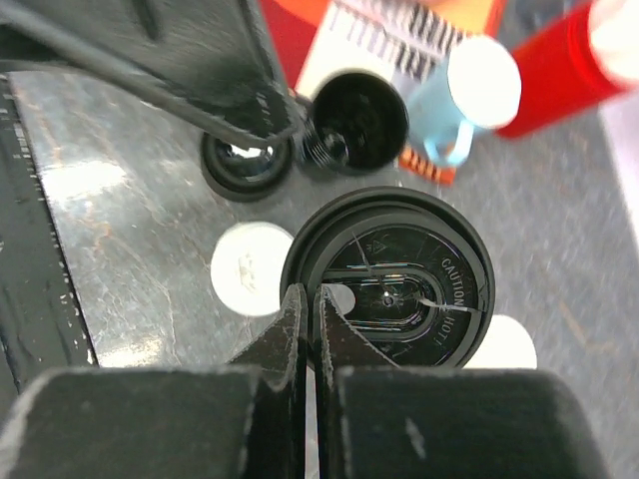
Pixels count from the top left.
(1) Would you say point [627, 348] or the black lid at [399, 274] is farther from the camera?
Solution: point [627, 348]
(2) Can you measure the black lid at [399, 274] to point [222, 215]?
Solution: around 28.2 centimetres
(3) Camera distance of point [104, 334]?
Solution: around 35.7 centimetres
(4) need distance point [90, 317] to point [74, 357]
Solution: around 3.7 centimetres
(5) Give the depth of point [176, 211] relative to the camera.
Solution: around 38.3 centimetres
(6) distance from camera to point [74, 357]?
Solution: around 34.8 centimetres
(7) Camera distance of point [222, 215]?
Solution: around 39.6 centimetres
